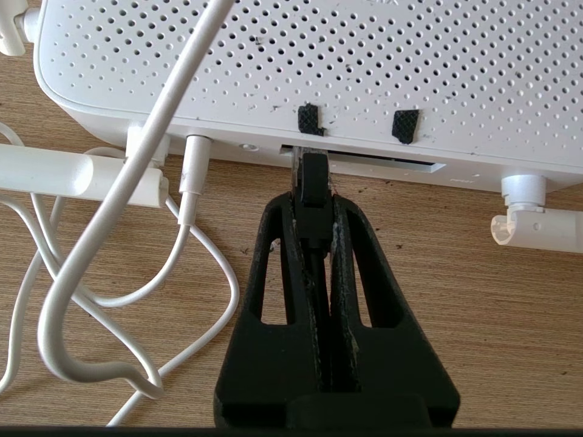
Prompt: Give me the range from the camera to the router near column 350, row 67. (in cm)
Response: 14.4

Prompt: I want to know how far the point at column 523, row 173 is from the camera. (in cm)
Response: 15.4

Prompt: What's the spatial distance between the point at column 363, row 154 and the router near column 350, row 67 (cm)?
Response: 3.5

Prompt: distance from the point at column 523, row 173 to the point at column 477, row 105 (cm)?
Response: 3.3

Prompt: 8 cm: is the point at column 19, row 275 farther than that from the camera? (Y/N)
Response: Y

Prompt: Which is closest to the camera between the point at column 173, row 173 and the point at column 477, row 105?
Response: point at column 477, row 105

Prompt: Depth to the point at column 363, row 154, please. (in cm)
Response: 16.3

Prompt: How much distance separates the camera from the point at column 353, row 28 (cm)?
Response: 14.4

